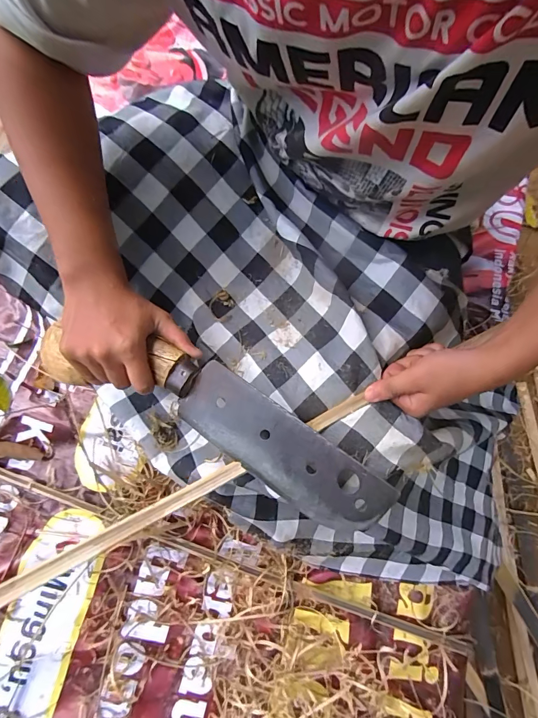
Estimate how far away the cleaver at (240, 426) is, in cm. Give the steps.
Endpoints: (50, 325), (390, 508)
Actual span ≈ 37.0 cm
Span in the image = √((390 - 50)² + (508 - 325)²) = 386 px
Focal length ≈ 380 px
Depth = focal length × actual span / span in the image = 380 × 37.0 / 386 = 36.4 cm
